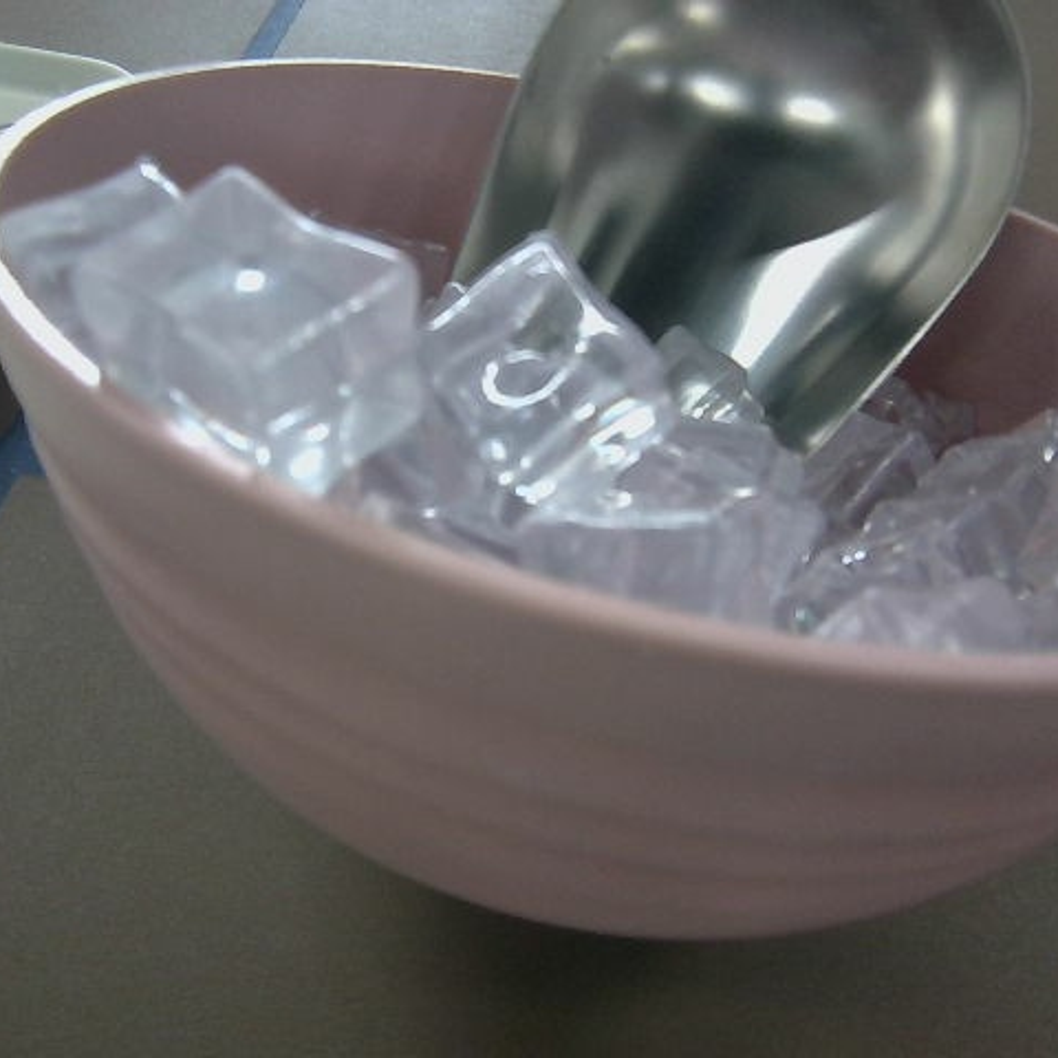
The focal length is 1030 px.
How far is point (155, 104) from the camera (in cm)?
17.7
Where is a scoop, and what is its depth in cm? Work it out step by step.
Location: (860, 122)
Edge pixels: (540, 46), (976, 264)
Size in the image = sqrt((976 - 540)^2 + (264 - 46)^2) = 487 px
Real size: about 9.3 cm
Distance from the camera = focal length * real size / size in the image = 1030 * 9.3 / 487 = 19.7 cm
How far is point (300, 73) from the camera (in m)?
0.204
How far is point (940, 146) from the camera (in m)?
0.185
